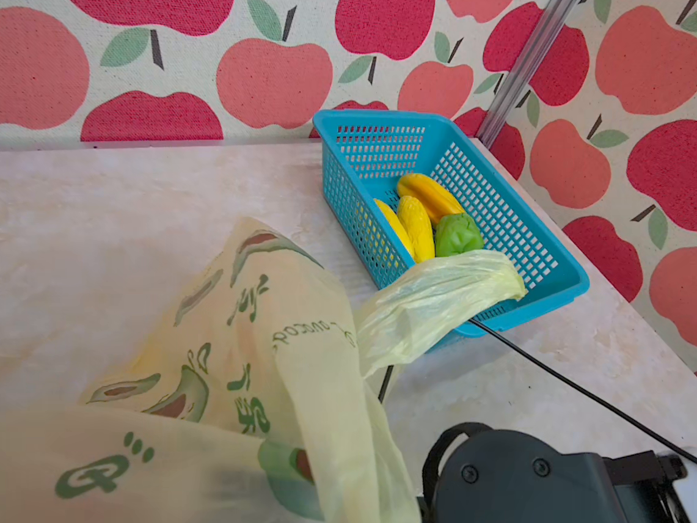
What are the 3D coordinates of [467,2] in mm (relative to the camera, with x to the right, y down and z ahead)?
(202, -409, 708)

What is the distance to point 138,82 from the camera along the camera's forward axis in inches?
21.62

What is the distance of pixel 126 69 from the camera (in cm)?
53.3

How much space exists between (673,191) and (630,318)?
213mm

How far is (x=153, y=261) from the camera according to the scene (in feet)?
1.487

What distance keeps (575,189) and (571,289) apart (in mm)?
422

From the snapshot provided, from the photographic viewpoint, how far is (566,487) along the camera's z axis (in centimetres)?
14.6

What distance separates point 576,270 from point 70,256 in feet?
1.882

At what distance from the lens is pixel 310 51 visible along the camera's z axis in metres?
0.633

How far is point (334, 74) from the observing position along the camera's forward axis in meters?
0.681

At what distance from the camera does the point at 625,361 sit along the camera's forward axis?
59.2cm

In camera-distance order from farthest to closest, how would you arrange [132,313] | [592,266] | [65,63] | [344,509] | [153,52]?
[592,266] > [153,52] > [65,63] > [132,313] > [344,509]

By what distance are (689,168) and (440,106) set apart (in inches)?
17.59

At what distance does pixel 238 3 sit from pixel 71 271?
36.4 centimetres

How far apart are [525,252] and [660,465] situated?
1.420 feet

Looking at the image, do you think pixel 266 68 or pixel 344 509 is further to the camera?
pixel 266 68

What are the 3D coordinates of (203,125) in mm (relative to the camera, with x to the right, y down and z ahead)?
(-212, -185, 628)

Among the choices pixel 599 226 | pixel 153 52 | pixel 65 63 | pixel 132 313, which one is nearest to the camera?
pixel 132 313

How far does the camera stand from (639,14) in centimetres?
68.4

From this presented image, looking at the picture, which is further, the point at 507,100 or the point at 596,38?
the point at 507,100

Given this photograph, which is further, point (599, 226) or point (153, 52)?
point (599, 226)

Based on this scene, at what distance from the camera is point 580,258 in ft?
2.409

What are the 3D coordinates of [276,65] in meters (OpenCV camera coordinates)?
(-0.104, -0.267, 0.623)
